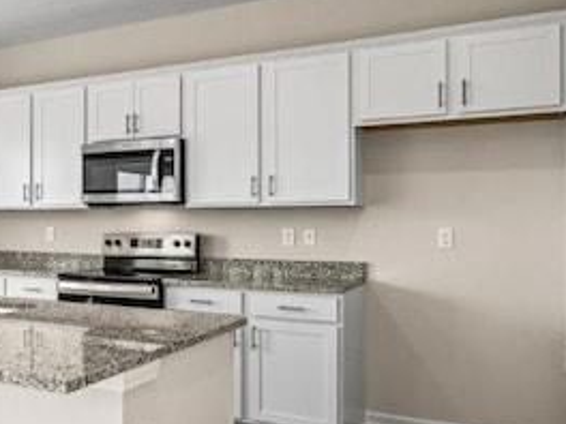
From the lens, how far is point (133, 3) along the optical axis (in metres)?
4.29

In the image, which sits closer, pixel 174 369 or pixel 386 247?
pixel 174 369

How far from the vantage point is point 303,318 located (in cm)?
370

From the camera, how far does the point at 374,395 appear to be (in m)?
4.19

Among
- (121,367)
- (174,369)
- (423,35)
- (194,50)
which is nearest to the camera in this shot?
(121,367)

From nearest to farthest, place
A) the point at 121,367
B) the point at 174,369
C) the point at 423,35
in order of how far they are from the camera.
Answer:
the point at 121,367, the point at 174,369, the point at 423,35

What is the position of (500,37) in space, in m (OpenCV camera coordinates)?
(1.02, -0.86, 3.70)

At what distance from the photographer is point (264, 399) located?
3.77m

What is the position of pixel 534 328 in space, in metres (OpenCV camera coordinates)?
(1.28, 0.62, 3.95)

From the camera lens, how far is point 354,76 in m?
3.91

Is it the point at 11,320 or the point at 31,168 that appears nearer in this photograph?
the point at 11,320

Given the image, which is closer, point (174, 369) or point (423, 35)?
point (174, 369)

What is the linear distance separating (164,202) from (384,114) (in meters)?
1.37

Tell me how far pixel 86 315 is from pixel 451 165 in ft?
8.19

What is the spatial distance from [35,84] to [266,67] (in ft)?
6.35

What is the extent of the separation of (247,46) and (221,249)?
1.33 m

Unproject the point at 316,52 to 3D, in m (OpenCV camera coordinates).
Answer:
(0.16, -0.90, 3.98)

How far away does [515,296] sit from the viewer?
3976mm

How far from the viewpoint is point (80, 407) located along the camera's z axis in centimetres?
166

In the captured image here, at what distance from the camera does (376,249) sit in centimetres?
418

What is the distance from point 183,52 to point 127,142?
30.7 inches

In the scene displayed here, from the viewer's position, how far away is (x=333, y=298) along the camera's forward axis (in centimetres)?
365

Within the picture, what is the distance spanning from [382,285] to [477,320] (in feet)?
1.70
